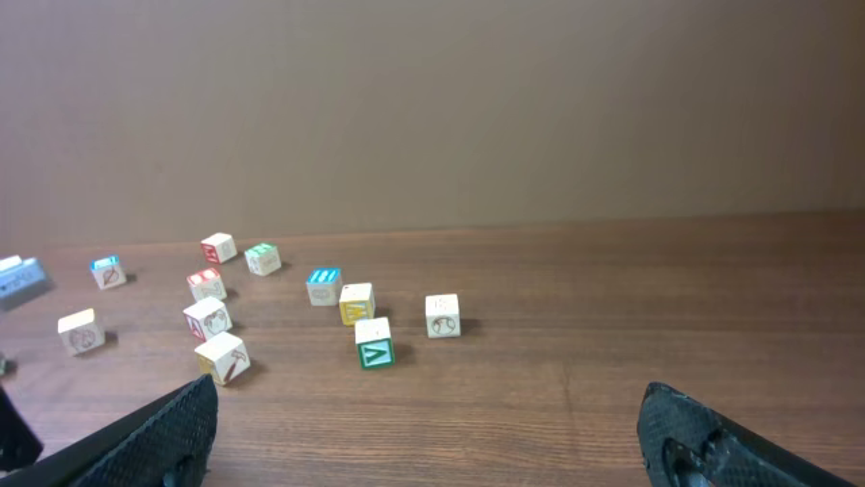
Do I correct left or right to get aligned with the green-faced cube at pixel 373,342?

left

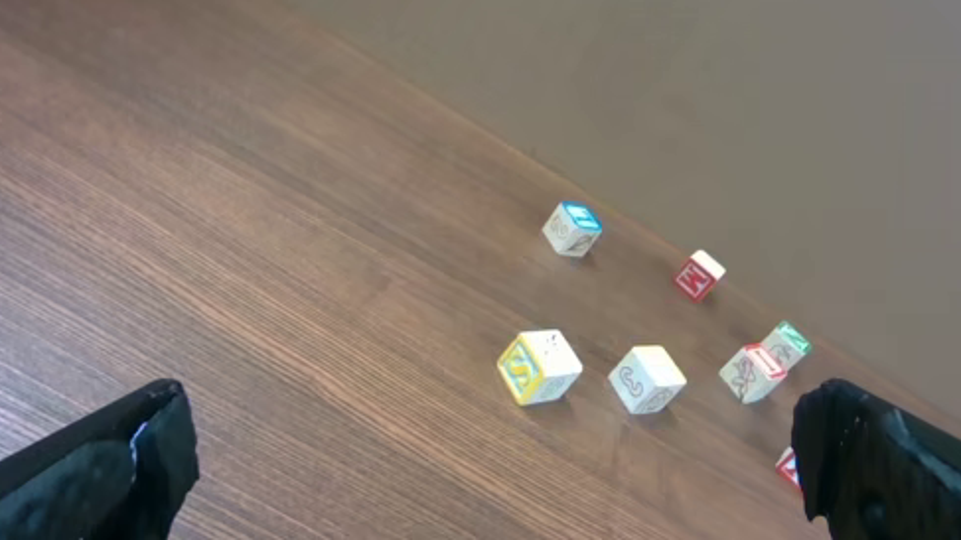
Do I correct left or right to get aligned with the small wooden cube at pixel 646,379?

right

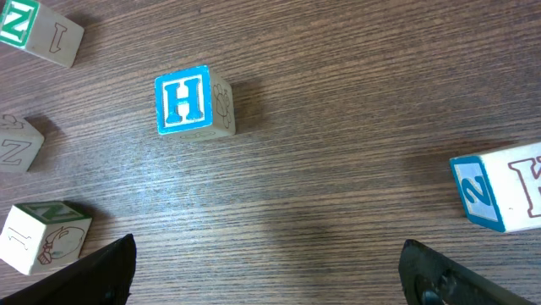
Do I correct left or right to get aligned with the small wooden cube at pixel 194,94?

left

